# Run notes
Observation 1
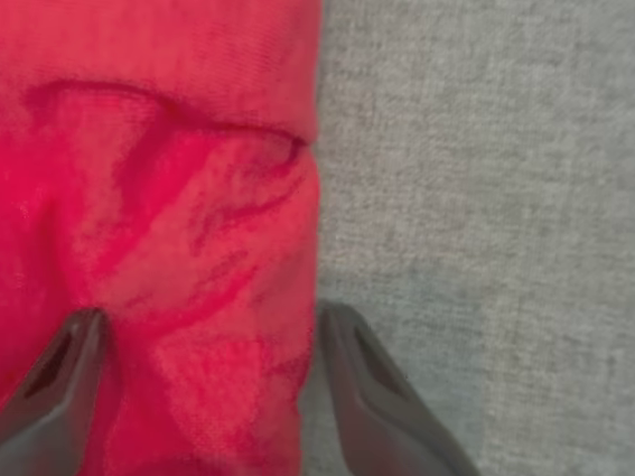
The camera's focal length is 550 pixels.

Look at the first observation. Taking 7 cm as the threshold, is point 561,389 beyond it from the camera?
yes
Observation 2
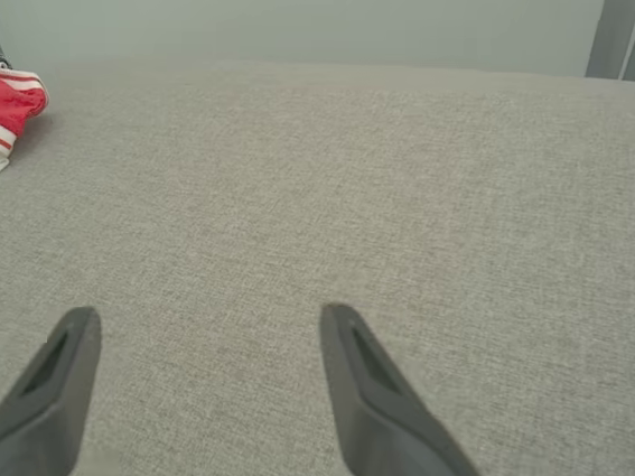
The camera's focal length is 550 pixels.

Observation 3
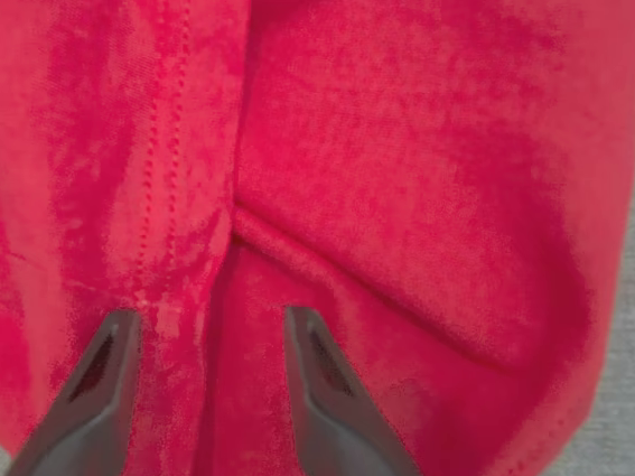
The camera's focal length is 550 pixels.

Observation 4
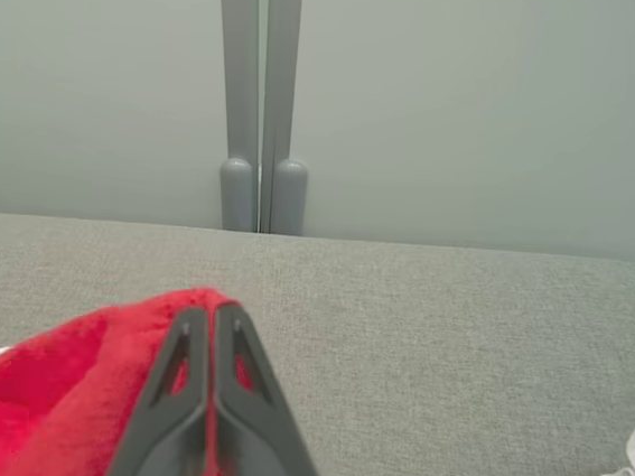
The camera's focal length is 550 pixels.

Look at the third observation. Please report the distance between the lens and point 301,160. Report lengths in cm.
roughly 12.3 cm
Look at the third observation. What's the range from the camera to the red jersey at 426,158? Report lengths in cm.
roughly 12.5 cm
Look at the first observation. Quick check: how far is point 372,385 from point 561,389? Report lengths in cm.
roughly 3.5 cm
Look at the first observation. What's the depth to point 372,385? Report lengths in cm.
roughly 8.7 cm
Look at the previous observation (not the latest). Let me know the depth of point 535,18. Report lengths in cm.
roughly 11.8 cm
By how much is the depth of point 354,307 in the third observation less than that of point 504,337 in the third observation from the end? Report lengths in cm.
11.1 cm
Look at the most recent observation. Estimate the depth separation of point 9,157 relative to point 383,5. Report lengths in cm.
roughly 10.6 cm
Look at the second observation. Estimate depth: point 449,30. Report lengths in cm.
roughly 73.1 cm
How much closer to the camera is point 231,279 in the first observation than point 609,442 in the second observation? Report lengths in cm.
10.6 cm
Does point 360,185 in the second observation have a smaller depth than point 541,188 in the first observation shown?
no
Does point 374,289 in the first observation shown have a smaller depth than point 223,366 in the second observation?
yes
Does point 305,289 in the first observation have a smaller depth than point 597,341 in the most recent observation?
yes
